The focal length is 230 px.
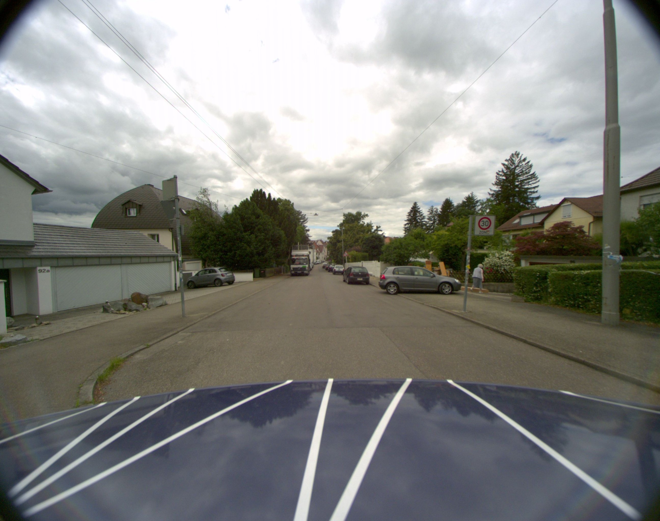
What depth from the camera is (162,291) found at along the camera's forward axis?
15934mm

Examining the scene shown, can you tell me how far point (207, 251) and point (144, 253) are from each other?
866 cm

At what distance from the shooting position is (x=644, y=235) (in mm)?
13985

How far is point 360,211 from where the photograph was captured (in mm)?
61048

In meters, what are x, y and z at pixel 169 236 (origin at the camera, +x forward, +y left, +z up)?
(24.22, 16.88, 2.76)

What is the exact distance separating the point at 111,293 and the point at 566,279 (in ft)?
66.9

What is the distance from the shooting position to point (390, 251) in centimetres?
2036

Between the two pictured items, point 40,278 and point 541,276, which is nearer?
point 541,276

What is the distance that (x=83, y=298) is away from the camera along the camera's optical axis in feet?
38.5

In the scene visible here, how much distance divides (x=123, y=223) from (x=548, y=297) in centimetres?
3448

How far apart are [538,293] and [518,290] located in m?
0.77

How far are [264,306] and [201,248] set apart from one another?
17.8 metres

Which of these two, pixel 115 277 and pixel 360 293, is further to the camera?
pixel 115 277

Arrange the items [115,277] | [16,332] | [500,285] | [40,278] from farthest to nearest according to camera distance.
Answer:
[500,285]
[115,277]
[40,278]
[16,332]

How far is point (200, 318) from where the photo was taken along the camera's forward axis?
742 cm

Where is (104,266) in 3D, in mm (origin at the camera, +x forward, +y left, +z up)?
(12546, 12301, -217)

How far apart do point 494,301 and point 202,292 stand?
16.4 m

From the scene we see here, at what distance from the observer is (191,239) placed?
945 inches

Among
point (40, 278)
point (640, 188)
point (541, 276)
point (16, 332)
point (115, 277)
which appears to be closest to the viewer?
point (16, 332)

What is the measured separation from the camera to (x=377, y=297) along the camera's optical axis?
11231 mm

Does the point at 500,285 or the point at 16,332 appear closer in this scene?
the point at 16,332

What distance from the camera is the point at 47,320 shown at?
9.77m

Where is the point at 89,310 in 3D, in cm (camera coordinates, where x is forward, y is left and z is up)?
(1171, 1220, -238)
